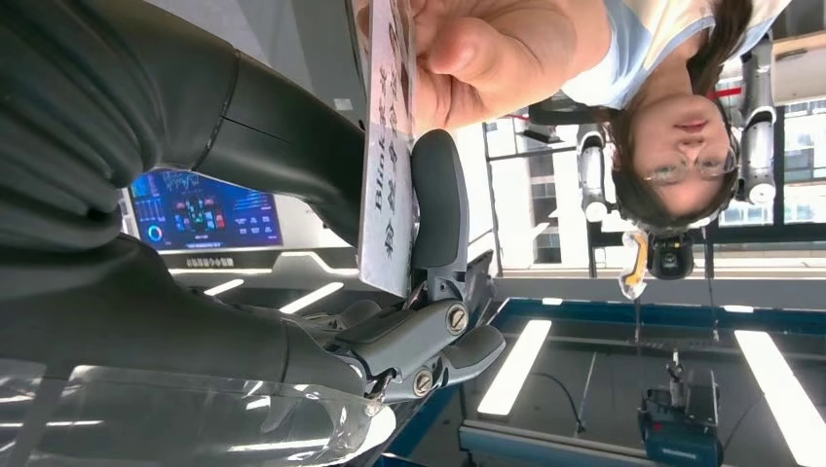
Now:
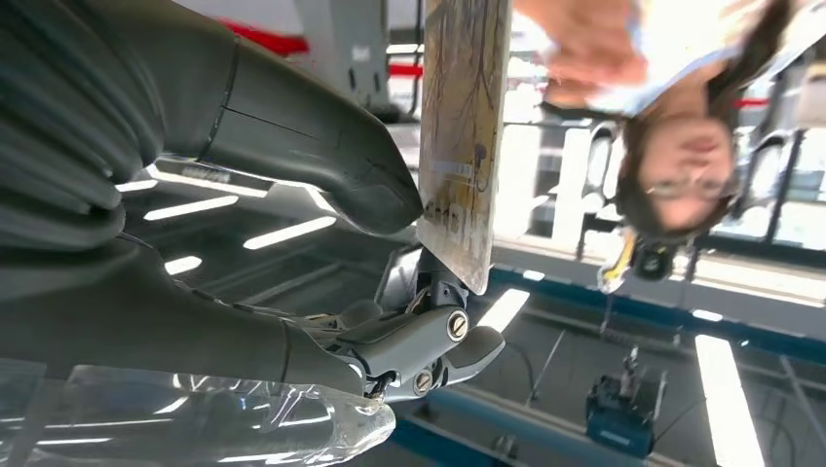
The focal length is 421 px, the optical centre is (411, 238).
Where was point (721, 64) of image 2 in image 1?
[698, 40]
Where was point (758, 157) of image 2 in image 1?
[748, 136]
